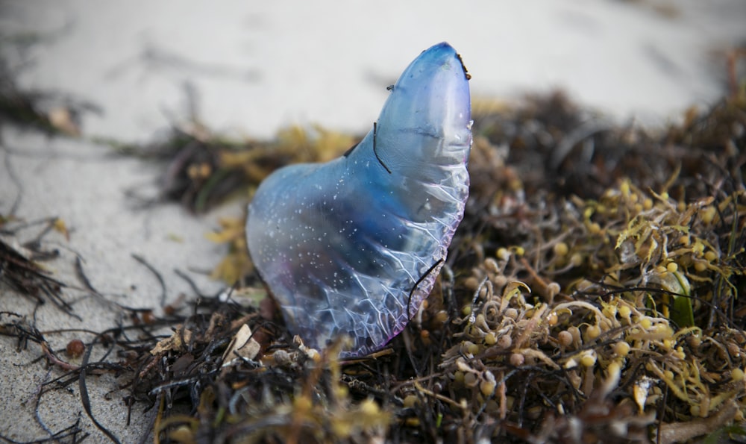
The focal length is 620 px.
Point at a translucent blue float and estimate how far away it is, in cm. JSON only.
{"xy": [369, 215], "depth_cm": 19.4}
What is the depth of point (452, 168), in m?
0.187
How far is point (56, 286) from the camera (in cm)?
23.5
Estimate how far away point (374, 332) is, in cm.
20.2
